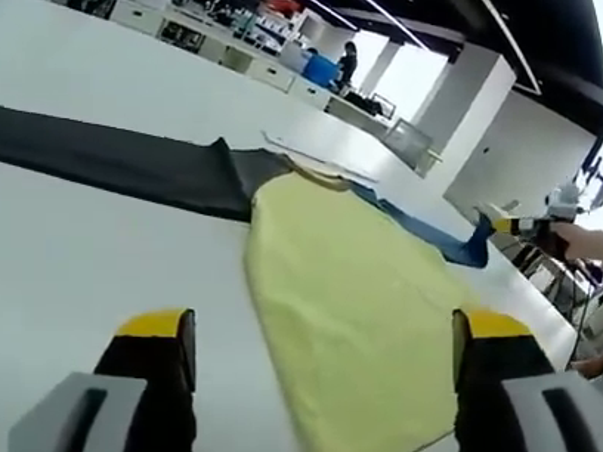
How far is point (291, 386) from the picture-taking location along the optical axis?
0.582 ft

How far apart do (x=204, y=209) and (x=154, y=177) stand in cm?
5.9

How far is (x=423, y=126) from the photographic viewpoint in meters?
4.262

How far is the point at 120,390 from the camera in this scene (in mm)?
61

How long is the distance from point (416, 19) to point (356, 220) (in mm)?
5413

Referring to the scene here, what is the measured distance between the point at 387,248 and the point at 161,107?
389 mm

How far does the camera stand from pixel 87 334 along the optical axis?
0.131 metres

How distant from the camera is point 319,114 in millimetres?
1061

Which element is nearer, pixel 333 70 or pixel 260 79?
pixel 260 79

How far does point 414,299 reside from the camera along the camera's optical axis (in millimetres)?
339

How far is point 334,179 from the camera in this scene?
541 mm

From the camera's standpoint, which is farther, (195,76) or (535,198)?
(535,198)

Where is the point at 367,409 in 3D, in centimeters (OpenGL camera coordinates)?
(4.2, -12.8, -18.4)

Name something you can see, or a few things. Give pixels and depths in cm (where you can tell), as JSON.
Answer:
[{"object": "dark grey sleeve", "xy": [101, 152], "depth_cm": 25.0}, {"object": "white table", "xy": [11, 278]}, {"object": "blue sleeve", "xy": [432, 229]}]

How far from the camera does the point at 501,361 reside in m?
0.071

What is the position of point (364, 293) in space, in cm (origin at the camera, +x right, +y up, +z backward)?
(6.1, -6.8, -30.0)

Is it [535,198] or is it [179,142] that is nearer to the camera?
[179,142]

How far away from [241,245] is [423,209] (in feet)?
1.913
